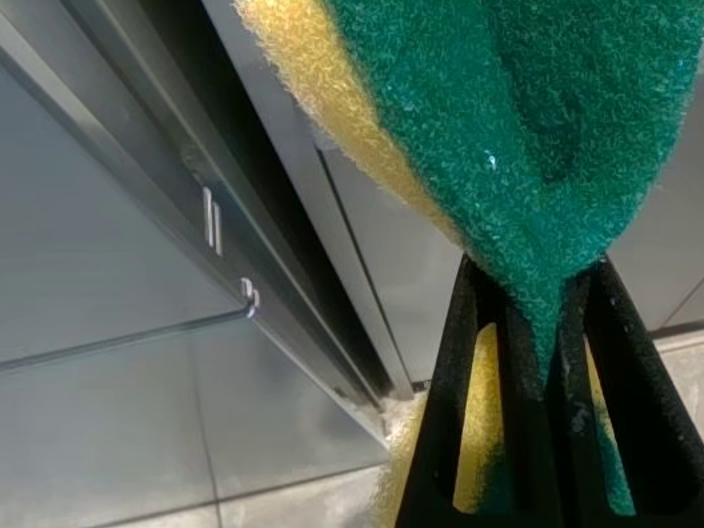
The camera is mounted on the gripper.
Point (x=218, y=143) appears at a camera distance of 0.37 m.
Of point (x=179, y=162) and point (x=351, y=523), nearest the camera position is point (x=179, y=162).
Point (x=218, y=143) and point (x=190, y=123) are 0.03 m apart.
